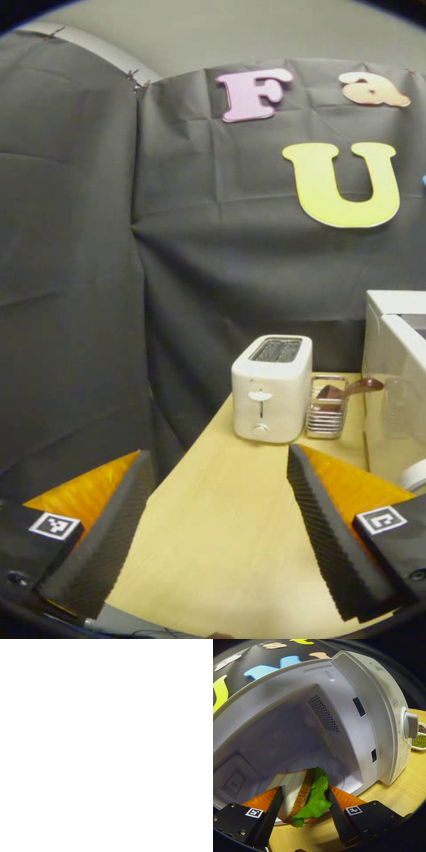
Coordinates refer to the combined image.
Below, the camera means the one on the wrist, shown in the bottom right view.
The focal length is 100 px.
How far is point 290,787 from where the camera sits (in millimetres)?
113

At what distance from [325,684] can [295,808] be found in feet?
0.49

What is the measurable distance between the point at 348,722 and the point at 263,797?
135 mm

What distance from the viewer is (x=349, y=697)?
0.268 feet

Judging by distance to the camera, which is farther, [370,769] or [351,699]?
[370,769]

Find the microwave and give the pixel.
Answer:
(294, 727)

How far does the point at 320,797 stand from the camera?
0.316 feet

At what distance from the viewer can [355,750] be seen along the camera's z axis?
10.7 cm

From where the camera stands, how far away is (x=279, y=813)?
3.32 inches

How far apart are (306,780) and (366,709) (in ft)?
0.40

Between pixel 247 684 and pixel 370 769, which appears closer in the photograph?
pixel 370 769

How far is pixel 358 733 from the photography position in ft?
0.33

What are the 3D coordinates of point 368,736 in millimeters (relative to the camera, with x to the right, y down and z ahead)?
(61, -12, 105)

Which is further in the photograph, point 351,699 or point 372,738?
point 372,738

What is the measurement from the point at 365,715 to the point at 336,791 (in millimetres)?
109

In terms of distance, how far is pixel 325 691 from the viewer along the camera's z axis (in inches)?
2.93

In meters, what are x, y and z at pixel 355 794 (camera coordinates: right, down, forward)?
(0.066, 0.094, 0.137)

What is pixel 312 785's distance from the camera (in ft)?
0.38
